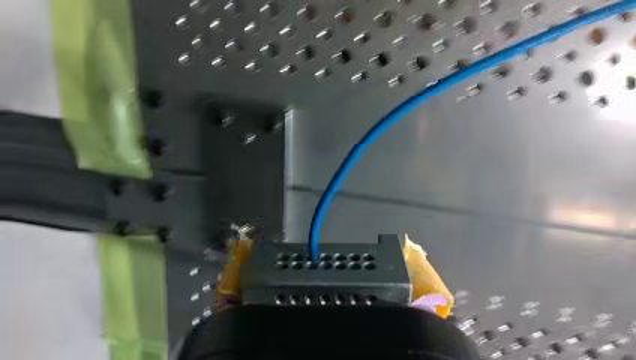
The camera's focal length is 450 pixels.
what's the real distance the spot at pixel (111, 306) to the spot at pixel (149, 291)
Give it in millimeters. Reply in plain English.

They're about 36 mm apart.

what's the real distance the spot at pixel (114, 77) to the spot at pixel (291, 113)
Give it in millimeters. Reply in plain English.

They're about 107 mm apart.

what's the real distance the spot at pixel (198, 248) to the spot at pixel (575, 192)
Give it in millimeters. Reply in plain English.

They're about 226 mm apart.

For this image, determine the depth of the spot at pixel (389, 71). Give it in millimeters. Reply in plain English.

Somewhere near 238 mm.

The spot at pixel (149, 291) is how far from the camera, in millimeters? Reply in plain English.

Roughly 319 mm.

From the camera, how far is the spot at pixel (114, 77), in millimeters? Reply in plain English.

The camera is 266 mm from the spot at pixel (114, 77).

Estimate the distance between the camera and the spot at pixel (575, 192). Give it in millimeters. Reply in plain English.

It's about 241 mm away.

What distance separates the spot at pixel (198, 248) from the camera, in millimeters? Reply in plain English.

Looks like 298 mm.

